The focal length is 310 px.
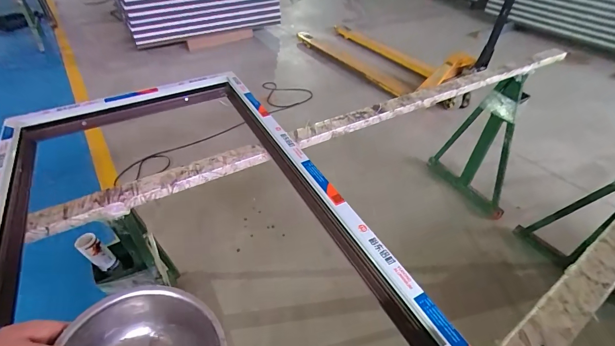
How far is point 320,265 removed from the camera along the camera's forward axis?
4.975ft

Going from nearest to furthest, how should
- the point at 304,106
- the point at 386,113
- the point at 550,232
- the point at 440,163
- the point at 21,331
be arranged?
the point at 21,331, the point at 386,113, the point at 550,232, the point at 440,163, the point at 304,106

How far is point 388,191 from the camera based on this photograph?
6.025 feet

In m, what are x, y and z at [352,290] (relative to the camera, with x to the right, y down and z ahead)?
(0.201, 0.525, 1.397)

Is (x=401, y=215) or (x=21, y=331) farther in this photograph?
(x=401, y=215)

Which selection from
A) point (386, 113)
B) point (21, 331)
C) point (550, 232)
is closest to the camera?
point (21, 331)

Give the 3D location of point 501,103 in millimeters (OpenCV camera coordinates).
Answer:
(965, -346, 1549)

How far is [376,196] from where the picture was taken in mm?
1837

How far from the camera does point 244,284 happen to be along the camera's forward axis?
1431mm

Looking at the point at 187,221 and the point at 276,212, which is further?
the point at 276,212

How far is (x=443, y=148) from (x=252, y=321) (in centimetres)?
144.3

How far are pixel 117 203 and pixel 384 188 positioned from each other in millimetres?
1417

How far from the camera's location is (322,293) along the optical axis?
1413mm

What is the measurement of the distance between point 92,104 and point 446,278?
5.256 ft

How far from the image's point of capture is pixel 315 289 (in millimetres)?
1429

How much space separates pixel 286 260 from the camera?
156.3 centimetres

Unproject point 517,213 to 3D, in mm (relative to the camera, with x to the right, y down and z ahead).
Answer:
(1236, 238, 1839)

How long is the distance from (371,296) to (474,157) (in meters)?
1.02

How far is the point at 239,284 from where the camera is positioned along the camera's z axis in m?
1.43

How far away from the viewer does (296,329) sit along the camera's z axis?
129.8 cm

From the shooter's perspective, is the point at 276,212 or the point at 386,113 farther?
the point at 276,212

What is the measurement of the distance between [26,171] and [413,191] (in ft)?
5.63

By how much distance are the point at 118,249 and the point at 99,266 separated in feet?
0.20
